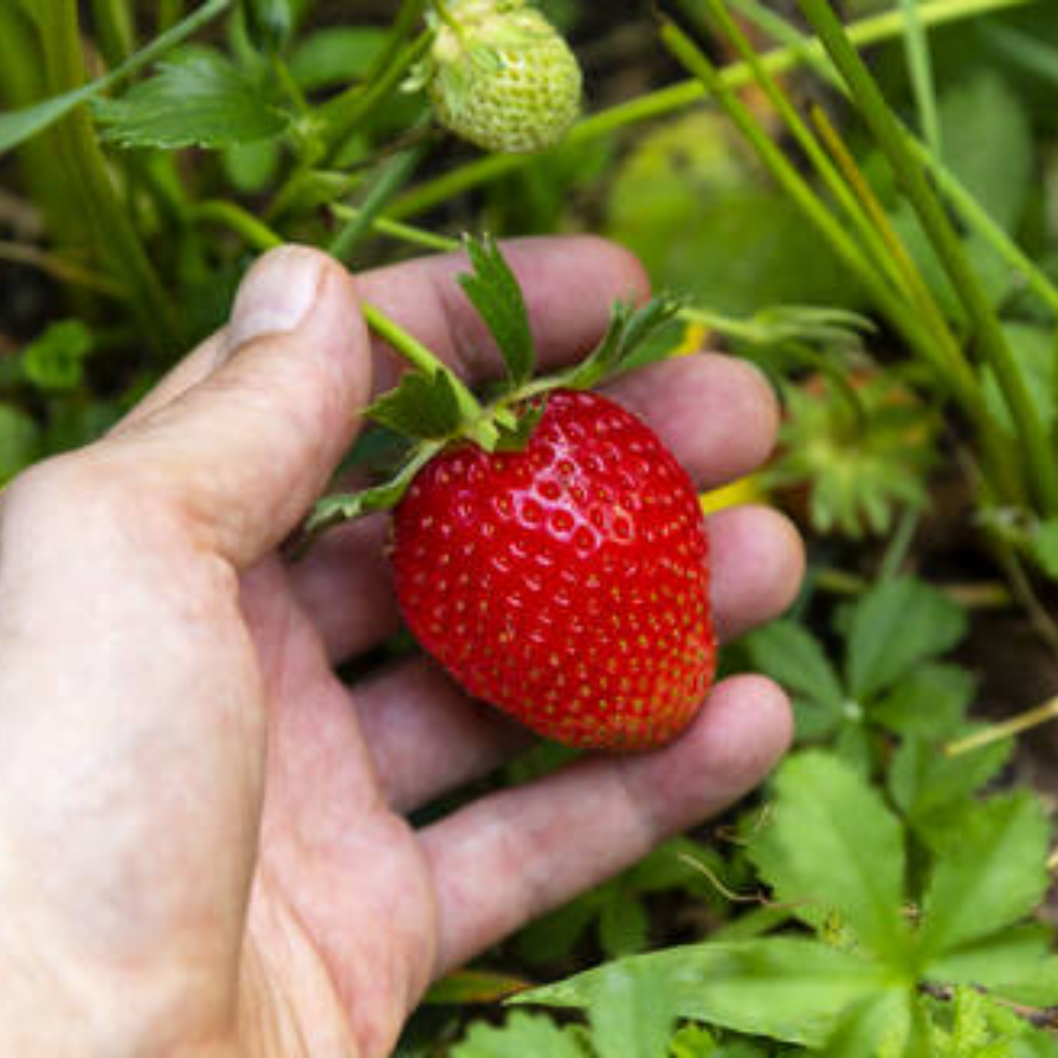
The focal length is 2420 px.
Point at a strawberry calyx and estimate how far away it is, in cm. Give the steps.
Position in the image: (456, 404)
Opposite edges: (301, 527), (662, 295)
Apparent size = sqrt((662 - 301)^2 + (527 - 295)^2) = 429 px
Actual size ≈ 5.7 cm
Distance = focal length * actual size / apparent size = 2420 * 5.7 / 429 = 32.2 cm
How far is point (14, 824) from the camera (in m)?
0.292
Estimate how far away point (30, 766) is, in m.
0.292
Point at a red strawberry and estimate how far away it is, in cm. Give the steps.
Position in the image: (562, 575)
Opposite edges: (472, 443), (669, 737)
Apparent size = sqrt((669 - 472)^2 + (737 - 443)^2) = 354 px
Actual size ≈ 4.8 cm
Distance = focal length * actual size / apparent size = 2420 * 4.8 / 354 = 32.8 cm
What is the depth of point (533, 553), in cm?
32.8
